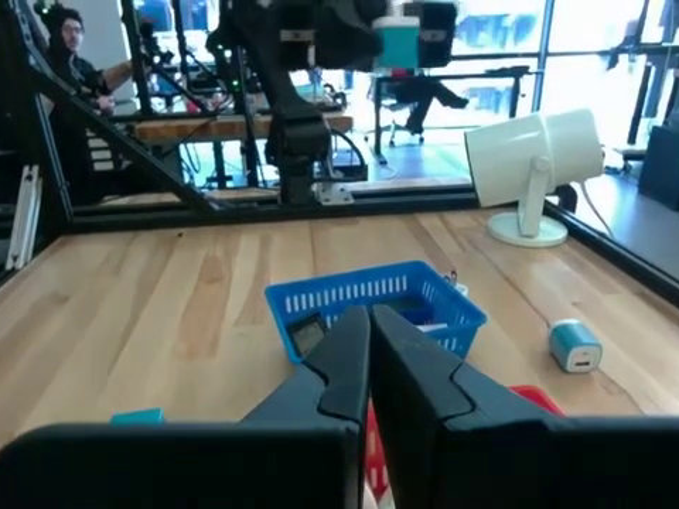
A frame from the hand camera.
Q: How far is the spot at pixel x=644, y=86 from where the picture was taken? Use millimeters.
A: 3453
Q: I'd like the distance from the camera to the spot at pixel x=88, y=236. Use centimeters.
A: 67.0
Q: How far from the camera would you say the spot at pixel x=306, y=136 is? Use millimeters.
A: 656
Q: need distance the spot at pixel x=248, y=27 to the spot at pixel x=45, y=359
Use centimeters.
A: 56.9
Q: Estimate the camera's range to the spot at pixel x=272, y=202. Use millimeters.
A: 729
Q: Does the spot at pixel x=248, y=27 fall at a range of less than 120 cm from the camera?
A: yes
